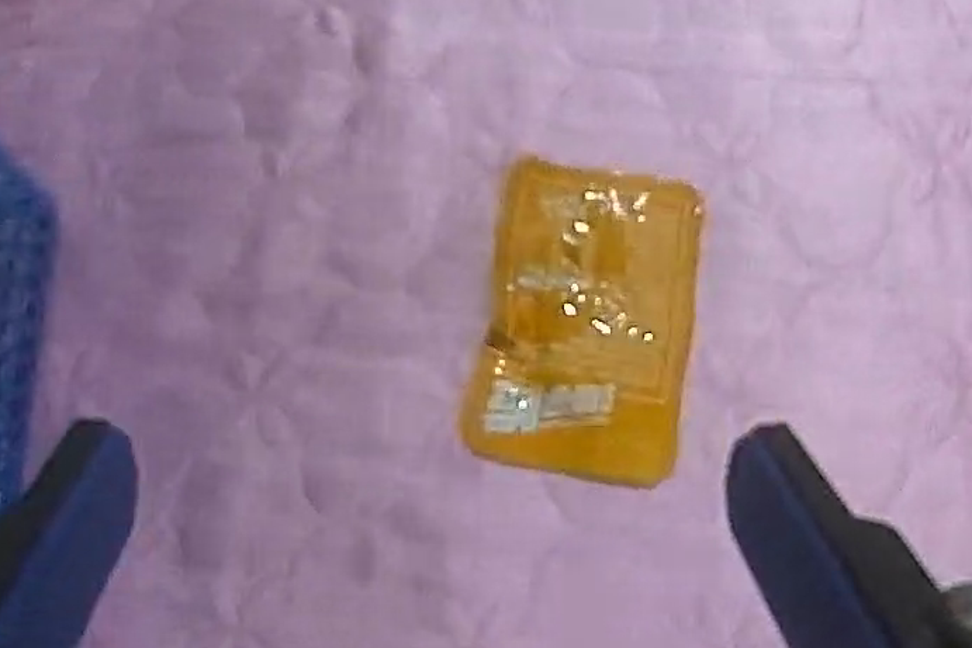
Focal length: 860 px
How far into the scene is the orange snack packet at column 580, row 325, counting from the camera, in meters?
Close to 0.231 m.
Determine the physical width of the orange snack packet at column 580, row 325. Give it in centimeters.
About 5.8 cm across.
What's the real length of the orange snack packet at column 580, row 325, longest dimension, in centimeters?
About 8.7 cm.
